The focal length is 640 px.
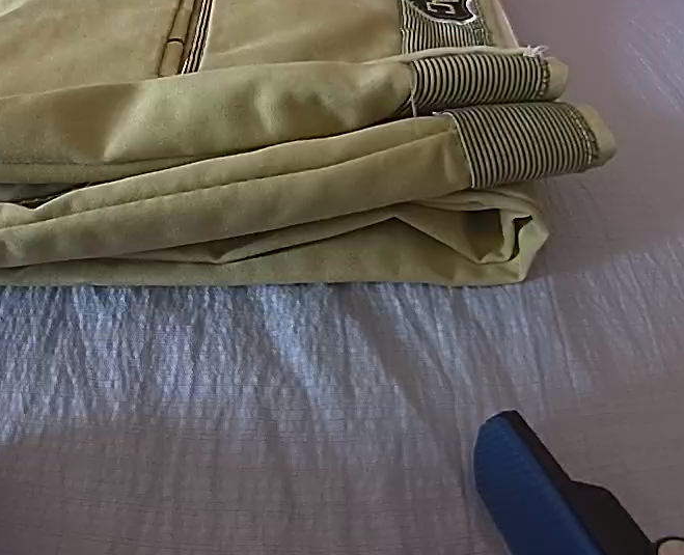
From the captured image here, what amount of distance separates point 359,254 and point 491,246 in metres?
0.033

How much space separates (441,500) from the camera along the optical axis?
0.371ft

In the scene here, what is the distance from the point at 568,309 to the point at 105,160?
110 millimetres

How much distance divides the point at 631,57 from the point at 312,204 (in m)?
0.202

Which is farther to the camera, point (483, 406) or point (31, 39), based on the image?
point (31, 39)

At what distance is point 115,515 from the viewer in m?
0.101

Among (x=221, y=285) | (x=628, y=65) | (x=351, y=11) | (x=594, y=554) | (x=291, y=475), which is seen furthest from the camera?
(x=628, y=65)

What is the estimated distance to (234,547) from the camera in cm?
10.2

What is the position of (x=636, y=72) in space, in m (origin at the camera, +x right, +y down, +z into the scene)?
(0.127, -0.082, 0.240)

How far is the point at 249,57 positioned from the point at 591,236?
102 mm

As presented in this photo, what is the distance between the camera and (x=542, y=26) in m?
0.252

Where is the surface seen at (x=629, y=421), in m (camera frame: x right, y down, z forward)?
(0.065, 0.032, 0.129)

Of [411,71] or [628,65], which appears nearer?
[411,71]

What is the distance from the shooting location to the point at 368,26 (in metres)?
0.178

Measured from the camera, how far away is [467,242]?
14.7cm

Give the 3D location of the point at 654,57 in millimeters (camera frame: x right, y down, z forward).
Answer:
(147, -95, 255)

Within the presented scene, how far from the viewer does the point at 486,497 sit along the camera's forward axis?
0.367 ft

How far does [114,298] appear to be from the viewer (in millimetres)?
132

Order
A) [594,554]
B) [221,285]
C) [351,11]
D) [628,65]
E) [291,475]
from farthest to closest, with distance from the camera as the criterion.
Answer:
[628,65]
[351,11]
[221,285]
[291,475]
[594,554]

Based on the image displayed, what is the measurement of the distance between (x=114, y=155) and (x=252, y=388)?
5.3 cm

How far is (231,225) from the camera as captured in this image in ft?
0.399

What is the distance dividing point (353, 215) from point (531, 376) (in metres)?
0.052

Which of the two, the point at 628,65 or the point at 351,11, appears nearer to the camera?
the point at 351,11
